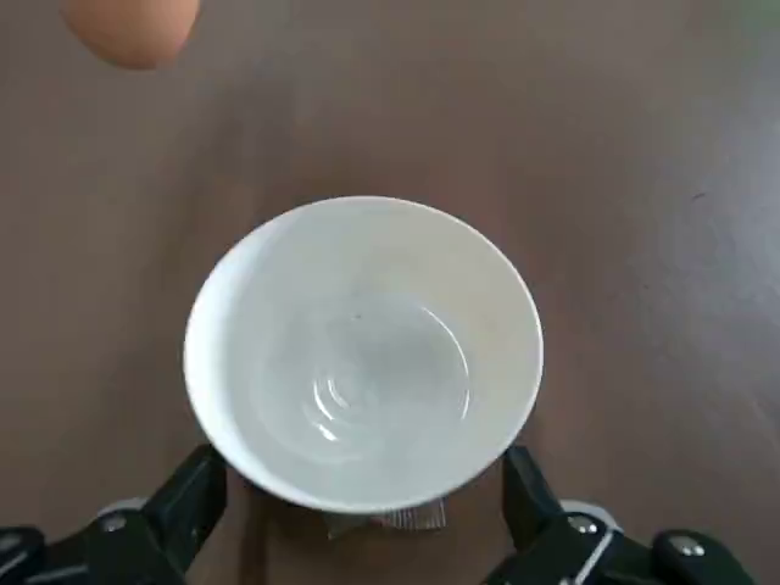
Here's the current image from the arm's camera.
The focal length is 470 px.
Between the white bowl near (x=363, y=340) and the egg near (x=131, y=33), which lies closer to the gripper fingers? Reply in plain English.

Should be the white bowl.

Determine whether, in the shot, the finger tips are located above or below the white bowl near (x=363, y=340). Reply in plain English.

In the shot, the finger tips are below the white bowl near (x=363, y=340).

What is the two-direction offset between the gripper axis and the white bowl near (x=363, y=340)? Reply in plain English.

Move the gripper 0.1 inches left and 1.3 inches up.

